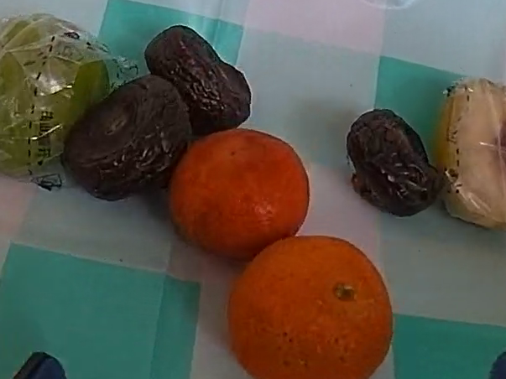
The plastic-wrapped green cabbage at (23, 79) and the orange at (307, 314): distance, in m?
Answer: 0.104
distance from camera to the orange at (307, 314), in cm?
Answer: 11.6
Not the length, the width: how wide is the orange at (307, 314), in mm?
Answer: 40
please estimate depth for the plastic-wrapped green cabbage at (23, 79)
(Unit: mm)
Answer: 135
